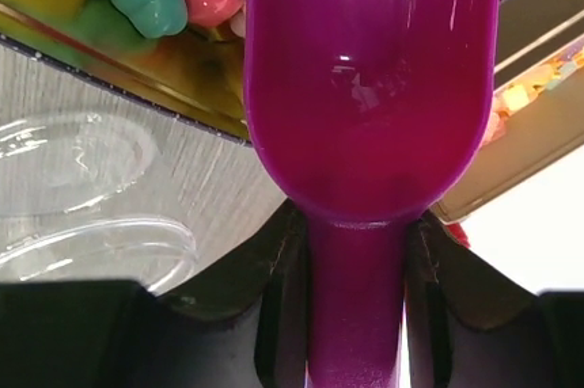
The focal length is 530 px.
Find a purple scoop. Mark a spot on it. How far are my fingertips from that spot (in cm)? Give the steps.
Where the fingertips would meet: pixel (360, 203), depth ≈ 14.9 cm
Purple scoop: pixel (370, 18), depth ≈ 10.4 cm
Forward = object depth - fingertip depth = 10.4 - 14.9 = -4.5 cm
Right of the fingertips ≈ 0.3 cm
Down from the fingertips ≈ -4.2 cm
Straight-line distance = sqrt(forward^2 + right^2 + down^2) = sqrt((-4.5)^2 + 0.3^2 + (-4.2)^2) = 6.2 cm
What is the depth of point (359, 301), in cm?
11.9
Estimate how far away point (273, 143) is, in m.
0.114
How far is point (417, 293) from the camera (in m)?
0.103
